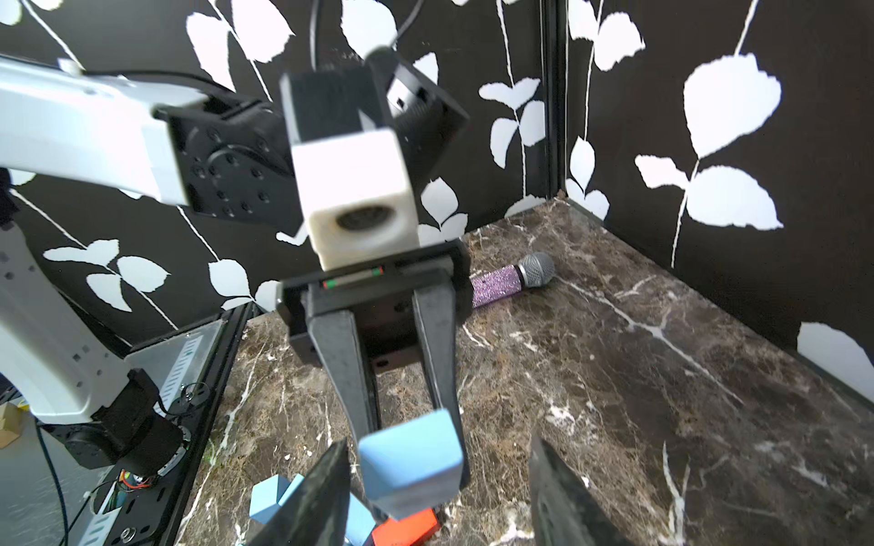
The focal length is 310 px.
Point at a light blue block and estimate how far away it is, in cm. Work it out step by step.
Position in the image: (411, 456)
Opposite edges: (363, 484), (461, 449)
Span in pixels = √((461 - 363)² + (484 - 449)²) = 104 px
Physical span ≈ 2.8 cm
Distance from the camera = focal length × physical span / span in pixels = 310 × 2.8 / 104 = 8.3 cm
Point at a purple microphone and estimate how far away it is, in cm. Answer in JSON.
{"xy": [496, 285], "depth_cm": 46.2}
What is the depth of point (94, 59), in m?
0.436
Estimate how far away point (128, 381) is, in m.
0.364
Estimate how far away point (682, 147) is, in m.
0.398
